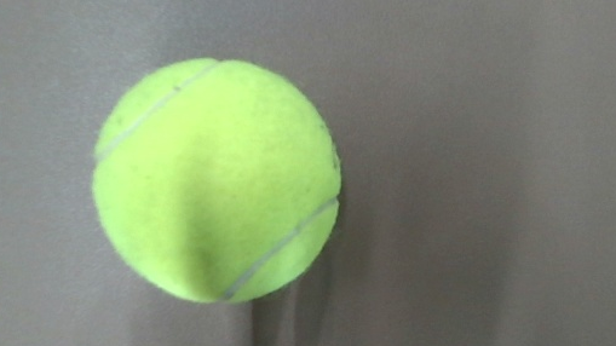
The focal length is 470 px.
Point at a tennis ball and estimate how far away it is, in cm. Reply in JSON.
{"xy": [218, 173], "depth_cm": 11.0}
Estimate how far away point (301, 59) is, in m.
0.153
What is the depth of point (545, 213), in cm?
16.5
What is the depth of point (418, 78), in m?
0.157
